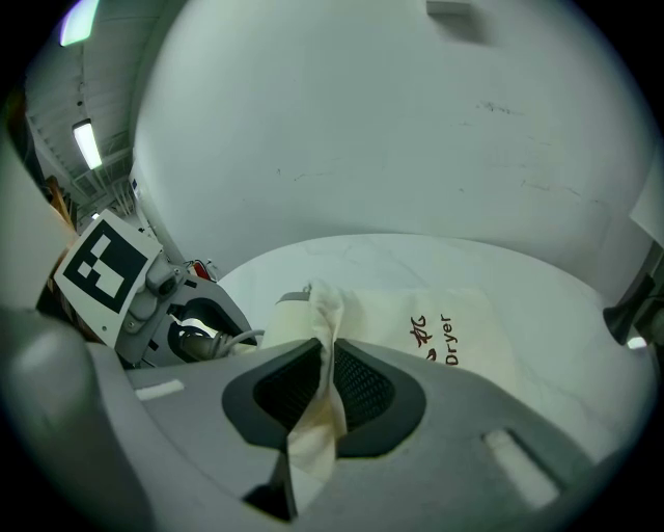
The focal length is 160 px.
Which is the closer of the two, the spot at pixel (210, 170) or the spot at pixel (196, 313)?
spot at pixel (196, 313)
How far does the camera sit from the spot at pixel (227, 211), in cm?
69.2
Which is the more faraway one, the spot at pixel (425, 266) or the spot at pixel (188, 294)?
spot at pixel (425, 266)
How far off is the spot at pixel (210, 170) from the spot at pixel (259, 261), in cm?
58.9
